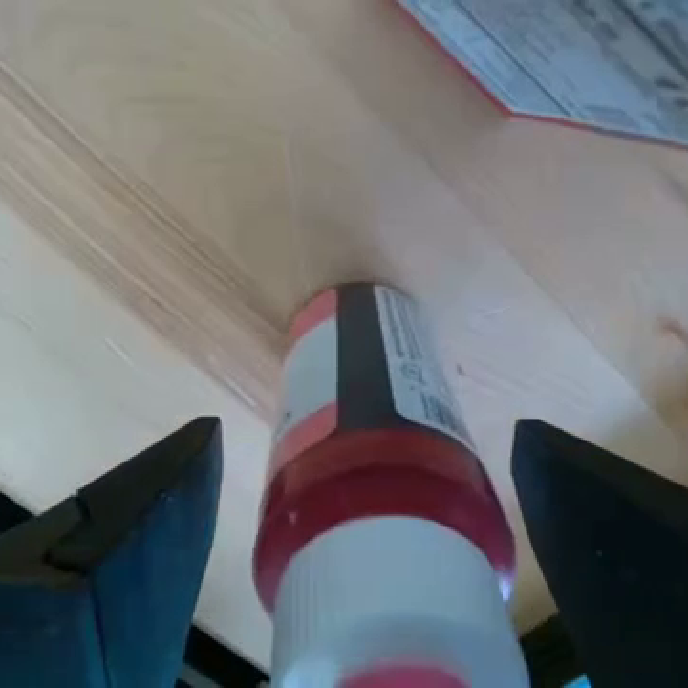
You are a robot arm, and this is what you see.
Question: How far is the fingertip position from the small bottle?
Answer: 3.5 cm.

